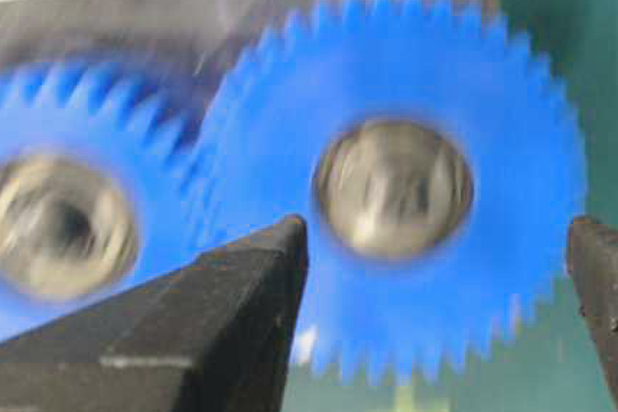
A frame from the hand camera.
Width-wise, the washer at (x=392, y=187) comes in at 3.2 centimetres.
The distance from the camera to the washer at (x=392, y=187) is 18.4 centimetres.
